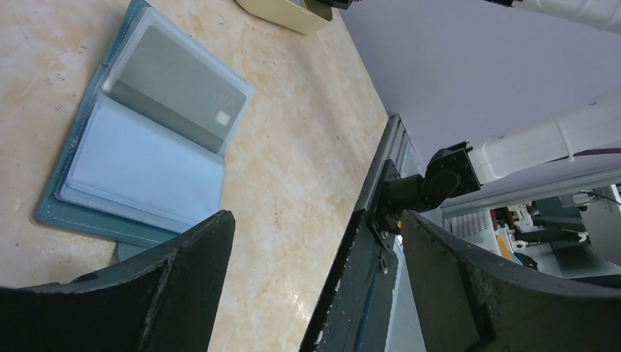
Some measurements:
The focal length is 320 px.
The beige tray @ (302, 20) is positioned to the gripper's left.
Depth-wise, along the approach, the beige tray lies in front of the fingers by 33.4 cm.
